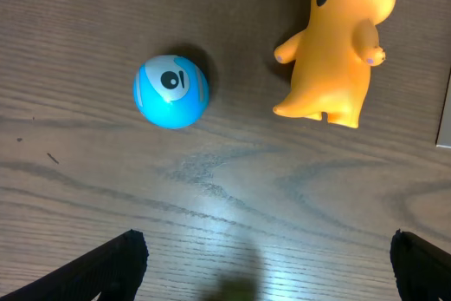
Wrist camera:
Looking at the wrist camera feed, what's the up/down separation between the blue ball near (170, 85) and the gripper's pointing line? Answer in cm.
Up: 2.2 cm

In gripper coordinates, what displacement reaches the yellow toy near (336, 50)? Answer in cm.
Right: 5.2 cm / up: 4.5 cm / forward: 14.5 cm

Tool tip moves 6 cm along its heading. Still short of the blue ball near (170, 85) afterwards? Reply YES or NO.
YES

